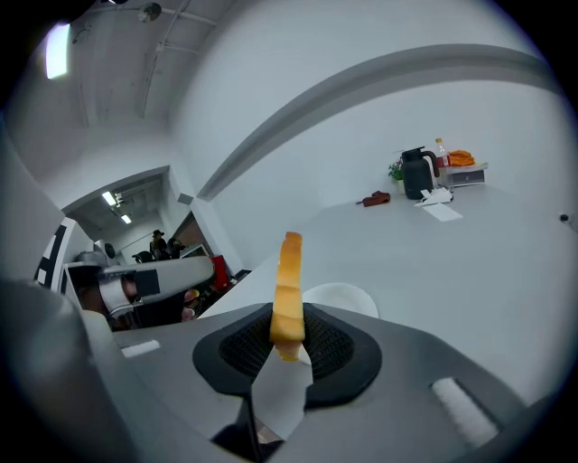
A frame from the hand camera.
Where in the image do you see the plate, and how far from the camera (in centimeters)? -> (348, 297), 21 centimetres
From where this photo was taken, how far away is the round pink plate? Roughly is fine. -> Not visible
